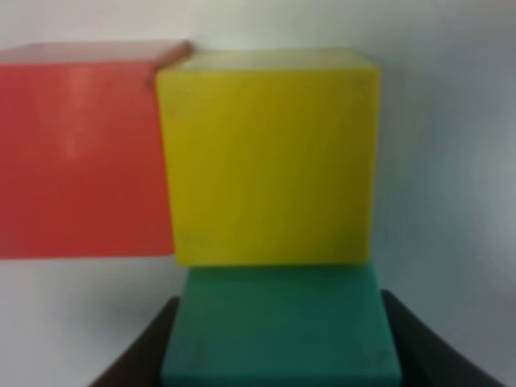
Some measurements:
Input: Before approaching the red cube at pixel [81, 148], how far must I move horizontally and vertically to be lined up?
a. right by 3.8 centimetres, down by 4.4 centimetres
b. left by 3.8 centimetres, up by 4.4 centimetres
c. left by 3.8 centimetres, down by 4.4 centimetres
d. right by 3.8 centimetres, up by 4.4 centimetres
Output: b.
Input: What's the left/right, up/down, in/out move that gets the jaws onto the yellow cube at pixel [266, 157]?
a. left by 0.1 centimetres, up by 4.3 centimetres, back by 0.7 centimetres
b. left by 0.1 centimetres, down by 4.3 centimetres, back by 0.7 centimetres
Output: a.
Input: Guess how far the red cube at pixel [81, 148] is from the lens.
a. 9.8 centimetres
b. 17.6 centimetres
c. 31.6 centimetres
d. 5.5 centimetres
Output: a.
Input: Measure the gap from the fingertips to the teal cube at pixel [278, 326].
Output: 2.1 centimetres.
